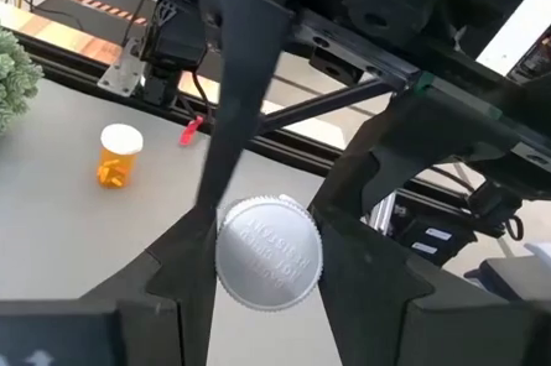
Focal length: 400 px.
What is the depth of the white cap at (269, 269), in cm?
9.0
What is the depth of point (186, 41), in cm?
52.9
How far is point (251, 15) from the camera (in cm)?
11.2
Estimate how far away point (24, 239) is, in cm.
38.2
